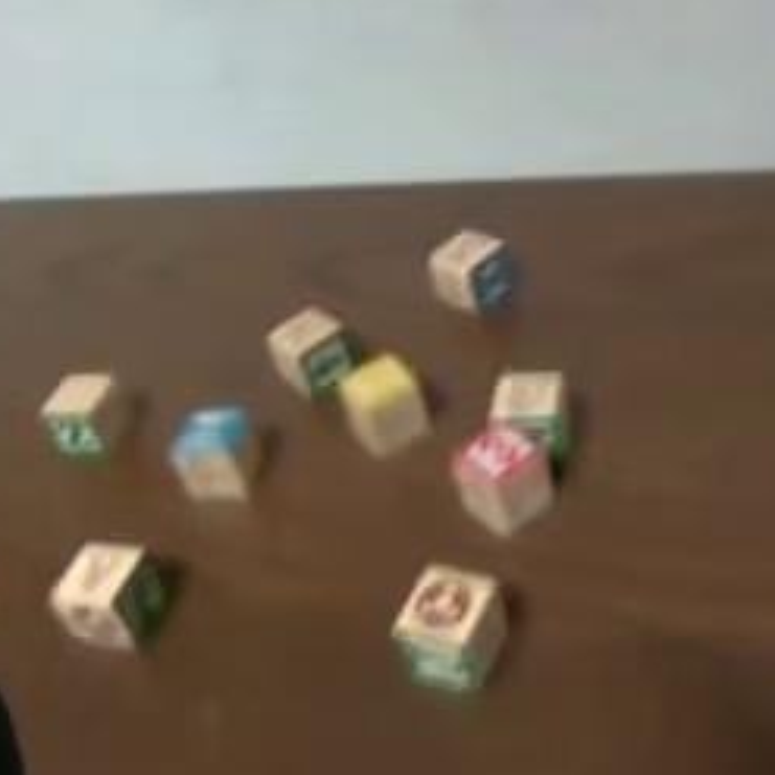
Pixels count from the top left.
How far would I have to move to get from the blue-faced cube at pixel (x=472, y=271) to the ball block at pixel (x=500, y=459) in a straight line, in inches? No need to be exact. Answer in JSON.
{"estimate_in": 6}
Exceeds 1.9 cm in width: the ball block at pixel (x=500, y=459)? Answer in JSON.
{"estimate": true}
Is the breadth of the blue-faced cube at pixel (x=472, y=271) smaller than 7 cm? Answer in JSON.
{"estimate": true}
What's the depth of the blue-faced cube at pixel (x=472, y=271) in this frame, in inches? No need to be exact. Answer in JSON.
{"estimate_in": 21}
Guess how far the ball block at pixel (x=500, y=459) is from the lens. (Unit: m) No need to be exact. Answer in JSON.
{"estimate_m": 0.42}
